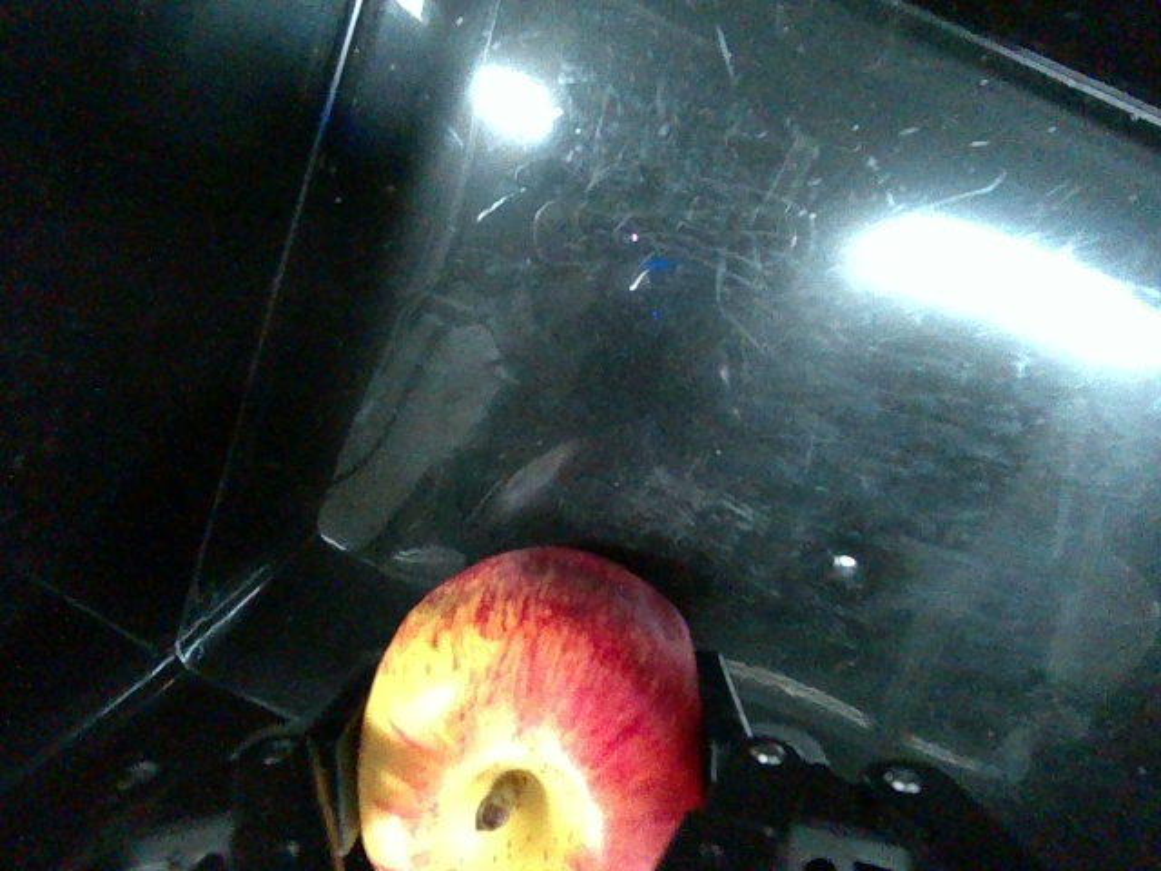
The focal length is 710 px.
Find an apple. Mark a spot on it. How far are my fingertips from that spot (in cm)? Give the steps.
Where the fingertips would meet: at (542, 709), depth ≈ 16.4 cm
Apple: at (530, 743), depth ≈ 11.9 cm
Ahead = object depth − fingertip depth = 11.9 − 16.4 = -4.5 cm
Right of the fingertips ≈ 0.1 cm
Down from the fingertips ≈ -1.1 cm
Straight-line distance = √(ahead² + right² + down²) = √((-4.5)² + 0.1² + (-1.1)²) = 4.6 cm
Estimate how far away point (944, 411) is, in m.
0.15
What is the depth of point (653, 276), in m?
0.15
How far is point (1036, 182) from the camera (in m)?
0.14
